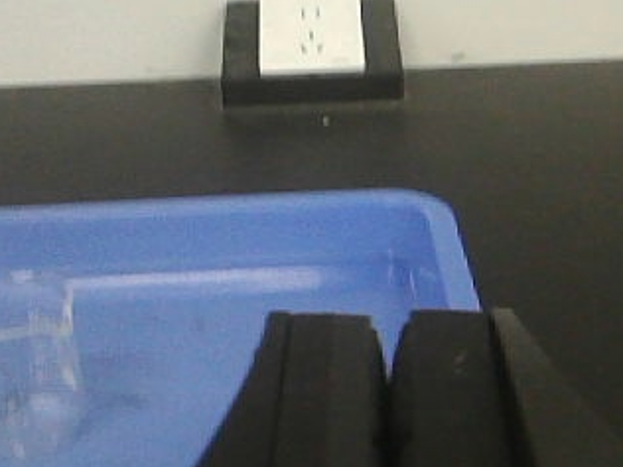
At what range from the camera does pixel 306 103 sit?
793 mm

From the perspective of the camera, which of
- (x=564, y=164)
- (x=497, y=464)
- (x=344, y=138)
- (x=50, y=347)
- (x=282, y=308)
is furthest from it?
(x=344, y=138)

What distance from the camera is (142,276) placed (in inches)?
21.81

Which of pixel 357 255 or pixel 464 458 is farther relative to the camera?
pixel 357 255

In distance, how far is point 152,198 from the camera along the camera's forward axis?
0.650 m

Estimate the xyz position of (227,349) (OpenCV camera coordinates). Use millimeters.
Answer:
(-40, 56, 488)

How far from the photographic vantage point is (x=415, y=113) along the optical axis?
30.06 inches

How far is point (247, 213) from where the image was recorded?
1.805ft

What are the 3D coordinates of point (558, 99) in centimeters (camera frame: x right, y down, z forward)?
(19.9, -10.7, 77.1)

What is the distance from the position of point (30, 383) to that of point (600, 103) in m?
0.511

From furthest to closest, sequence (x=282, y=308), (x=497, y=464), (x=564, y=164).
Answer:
(x=564, y=164)
(x=282, y=308)
(x=497, y=464)

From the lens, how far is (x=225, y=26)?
2.727ft

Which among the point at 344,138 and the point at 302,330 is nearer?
the point at 302,330

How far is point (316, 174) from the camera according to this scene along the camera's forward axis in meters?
0.671

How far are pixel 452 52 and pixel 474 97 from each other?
3.93 inches

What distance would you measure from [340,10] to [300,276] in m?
0.352

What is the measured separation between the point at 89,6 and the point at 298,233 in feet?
1.331

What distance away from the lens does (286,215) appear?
551 mm

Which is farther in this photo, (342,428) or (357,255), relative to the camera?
(357,255)

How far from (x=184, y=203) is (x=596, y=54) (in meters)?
0.476

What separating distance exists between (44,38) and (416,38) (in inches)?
12.90

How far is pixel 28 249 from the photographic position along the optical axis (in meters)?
0.559

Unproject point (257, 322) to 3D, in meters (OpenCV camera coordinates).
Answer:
(-0.027, 0.044, 0.508)
